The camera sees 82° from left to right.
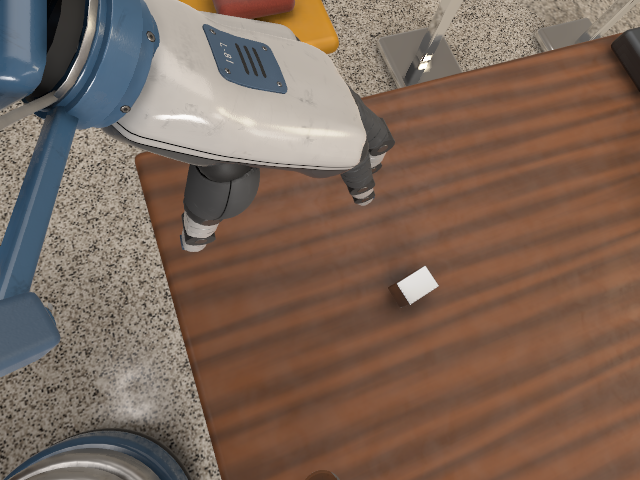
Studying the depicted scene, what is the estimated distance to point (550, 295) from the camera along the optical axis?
2.174 feet

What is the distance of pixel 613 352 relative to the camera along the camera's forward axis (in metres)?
0.647

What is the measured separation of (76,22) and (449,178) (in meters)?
0.669

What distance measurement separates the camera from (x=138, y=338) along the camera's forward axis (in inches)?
51.10

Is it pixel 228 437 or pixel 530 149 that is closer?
pixel 228 437

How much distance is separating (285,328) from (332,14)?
1.742 metres

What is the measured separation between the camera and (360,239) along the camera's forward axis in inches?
25.53

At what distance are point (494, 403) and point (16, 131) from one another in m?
1.849

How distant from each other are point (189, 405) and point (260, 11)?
1226 mm

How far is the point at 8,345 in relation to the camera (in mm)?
96

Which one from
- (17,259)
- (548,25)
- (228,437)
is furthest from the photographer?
(548,25)

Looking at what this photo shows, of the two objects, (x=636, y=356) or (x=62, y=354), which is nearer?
(x=636, y=356)

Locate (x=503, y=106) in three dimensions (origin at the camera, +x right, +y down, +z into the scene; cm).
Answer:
(38.4, -27.9, 76.6)

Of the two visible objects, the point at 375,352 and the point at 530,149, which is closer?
the point at 375,352

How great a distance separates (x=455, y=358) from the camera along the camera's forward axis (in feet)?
2.005

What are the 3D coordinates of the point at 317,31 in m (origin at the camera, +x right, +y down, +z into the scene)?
(-0.006, -0.540, 0.949)

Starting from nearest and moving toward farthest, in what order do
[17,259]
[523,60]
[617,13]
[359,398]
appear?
[17,259] → [359,398] → [523,60] → [617,13]

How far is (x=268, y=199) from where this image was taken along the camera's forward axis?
0.648 metres

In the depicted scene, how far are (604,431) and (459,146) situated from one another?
55.2 centimetres

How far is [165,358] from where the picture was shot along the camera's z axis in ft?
4.234

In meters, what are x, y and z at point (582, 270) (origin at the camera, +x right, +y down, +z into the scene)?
(0.490, 0.057, 0.684)

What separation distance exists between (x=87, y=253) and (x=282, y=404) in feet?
3.766

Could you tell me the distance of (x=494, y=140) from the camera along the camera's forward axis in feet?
2.429
